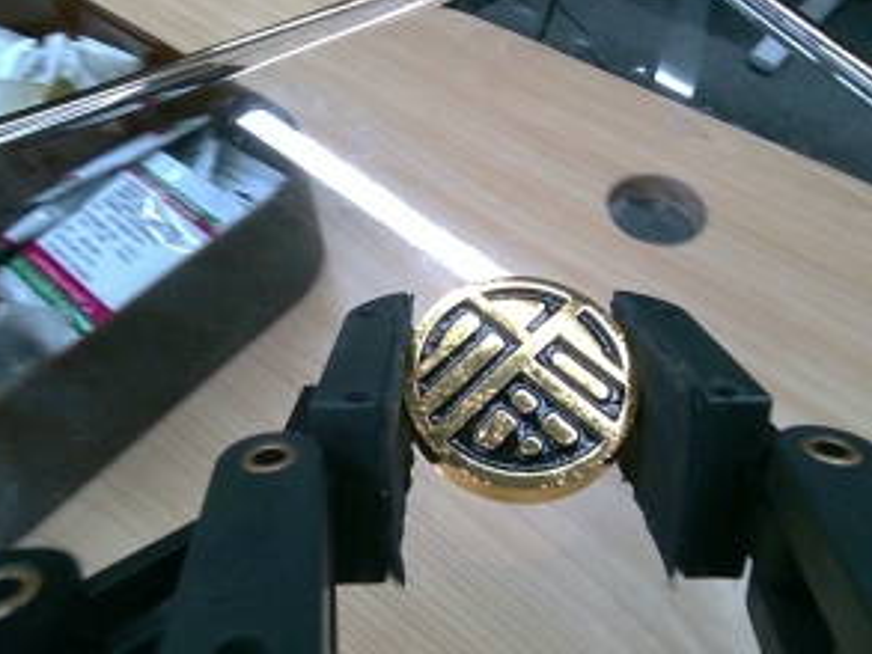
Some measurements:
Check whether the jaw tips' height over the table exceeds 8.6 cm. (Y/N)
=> Y
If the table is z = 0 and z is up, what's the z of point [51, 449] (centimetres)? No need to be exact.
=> It's 3 cm up.
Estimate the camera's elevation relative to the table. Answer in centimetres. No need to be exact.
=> It's 23 cm up.
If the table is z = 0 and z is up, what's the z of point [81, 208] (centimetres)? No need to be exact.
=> Its height is 5 cm.
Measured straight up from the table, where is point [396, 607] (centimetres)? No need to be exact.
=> It's 0 cm up.
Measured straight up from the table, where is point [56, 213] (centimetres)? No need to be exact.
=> Its height is 5 cm.
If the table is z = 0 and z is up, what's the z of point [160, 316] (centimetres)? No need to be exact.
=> It's 5 cm up.
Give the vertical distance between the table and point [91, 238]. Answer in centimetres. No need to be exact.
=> Its height is 5 cm.
